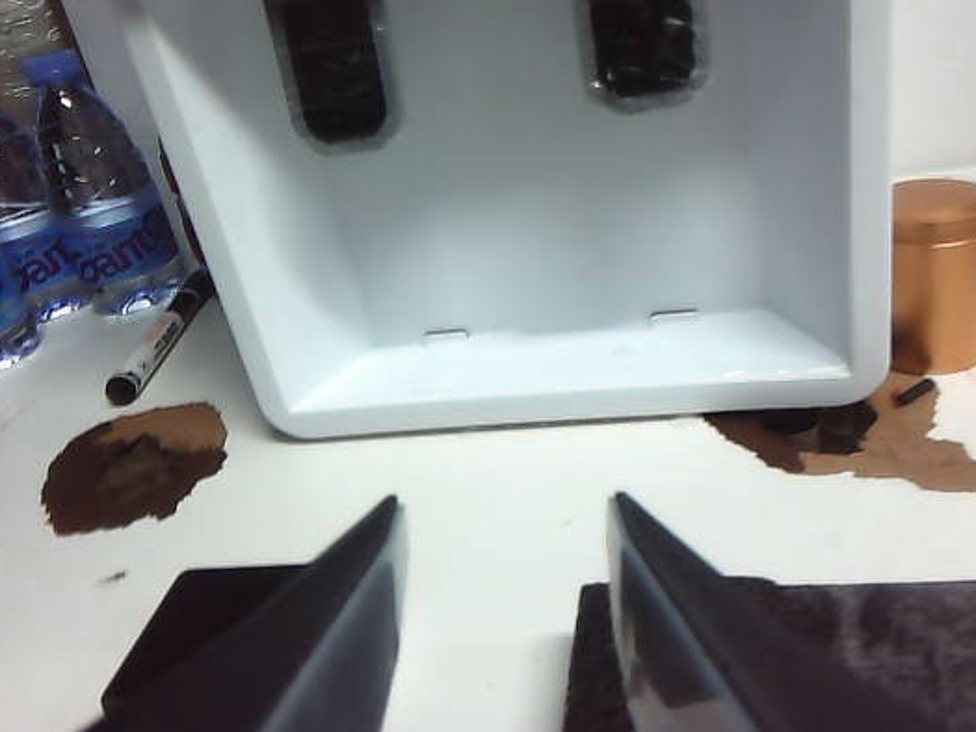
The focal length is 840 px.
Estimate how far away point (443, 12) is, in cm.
29.0
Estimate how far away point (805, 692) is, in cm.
6.1
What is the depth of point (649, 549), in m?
0.087
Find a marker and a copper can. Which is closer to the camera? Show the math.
Marker: pixel (123, 387), depth ≈ 44.7 cm
Copper can: pixel (947, 220), depth ≈ 29.8 cm
Compare the depths: 29.8 < 44.7
Closer to the camera: copper can
